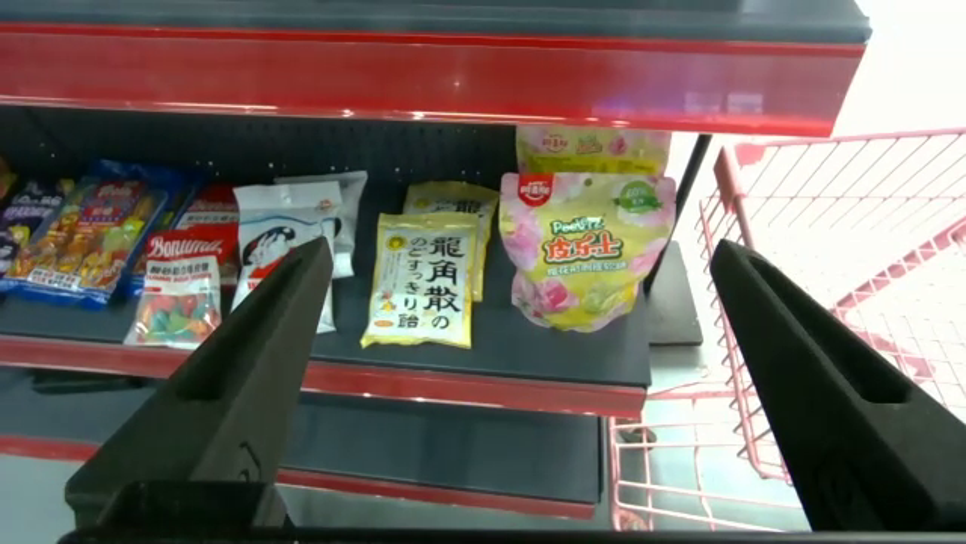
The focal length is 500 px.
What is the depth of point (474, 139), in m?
0.666
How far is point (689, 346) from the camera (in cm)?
110.8
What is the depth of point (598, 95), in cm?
23.6
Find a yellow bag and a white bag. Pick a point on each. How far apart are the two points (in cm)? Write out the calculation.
Yellow bag: pixel (420, 302), depth ~ 60.9 cm
White bag: pixel (287, 212), depth ~ 65.3 cm
Difference across the image ~ 21.6 cm
Depth difference = 65.3 - 60.9 = 4.4 cm
Total distance = sqrt(difference across the image**2 + depth difference**2) = sqrt(21.6**2 + 4.4**2) = 22.0 cm
